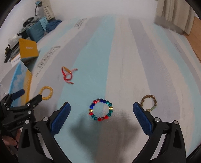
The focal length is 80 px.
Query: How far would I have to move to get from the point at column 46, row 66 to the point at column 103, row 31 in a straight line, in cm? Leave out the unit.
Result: 46.3
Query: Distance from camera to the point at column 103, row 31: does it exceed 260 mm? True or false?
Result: True.
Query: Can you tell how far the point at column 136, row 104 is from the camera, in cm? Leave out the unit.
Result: 10.3
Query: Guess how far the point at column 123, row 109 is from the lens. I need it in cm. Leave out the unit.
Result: 20.1
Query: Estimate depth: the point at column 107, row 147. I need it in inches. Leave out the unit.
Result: 5.7
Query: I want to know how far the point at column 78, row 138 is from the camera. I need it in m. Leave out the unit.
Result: 0.160
